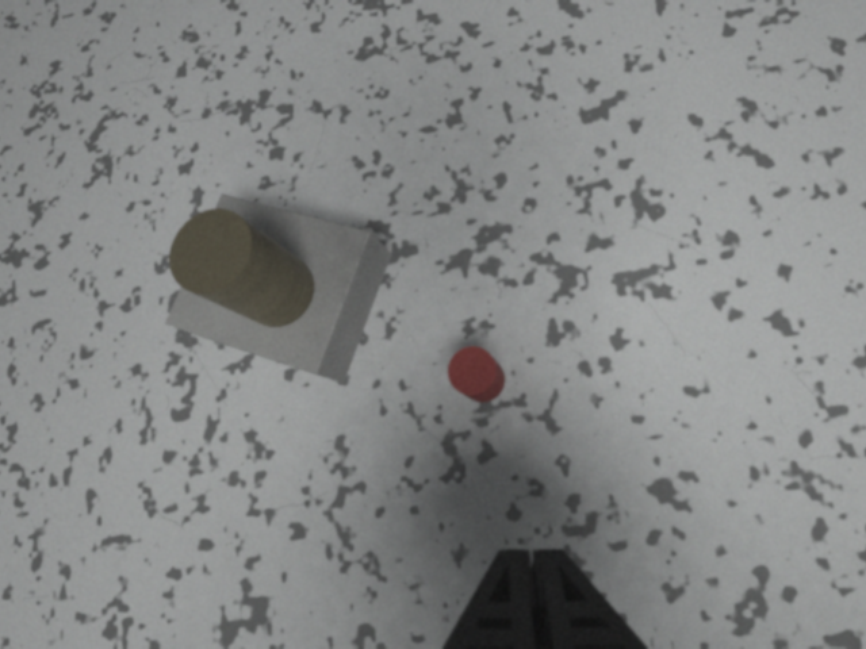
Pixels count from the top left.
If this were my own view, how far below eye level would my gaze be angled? About 69°.
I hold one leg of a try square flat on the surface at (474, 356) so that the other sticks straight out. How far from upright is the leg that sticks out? About 0°.
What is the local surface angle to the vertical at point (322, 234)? About 90°.
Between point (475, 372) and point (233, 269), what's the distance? About 0.08 metres.
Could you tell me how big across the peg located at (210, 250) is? About 0.03 metres.
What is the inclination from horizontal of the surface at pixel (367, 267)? About 90°.
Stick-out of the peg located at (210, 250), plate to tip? About 0.04 metres.
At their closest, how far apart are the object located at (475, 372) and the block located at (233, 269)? About 0.04 metres.
